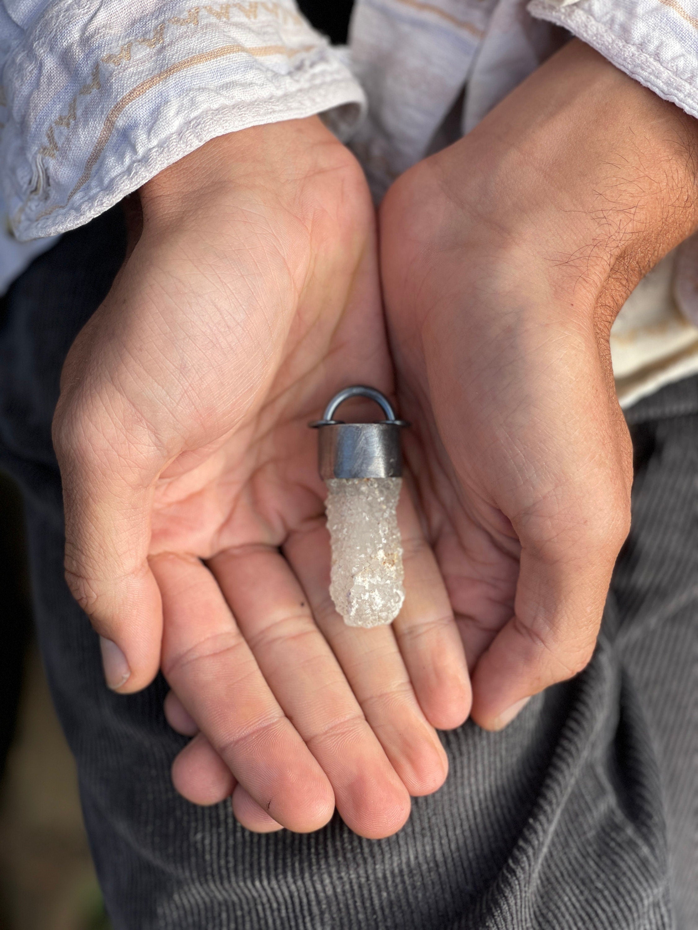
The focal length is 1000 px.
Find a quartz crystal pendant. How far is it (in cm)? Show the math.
Position in the image: (363, 511)
Edge pixels: (357, 385), (370, 625)
Apparent span = sqrt((370 - 357)**2 + (625 - 385)**2) = 240 px
Real span ~ 6.0 cm
Distance from the camera = focal length * real span / apparent span = 1000 * 6.0 / 240 = 25.0 cm
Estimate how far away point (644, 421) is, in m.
0.30
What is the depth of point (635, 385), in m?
0.29
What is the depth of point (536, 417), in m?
0.22
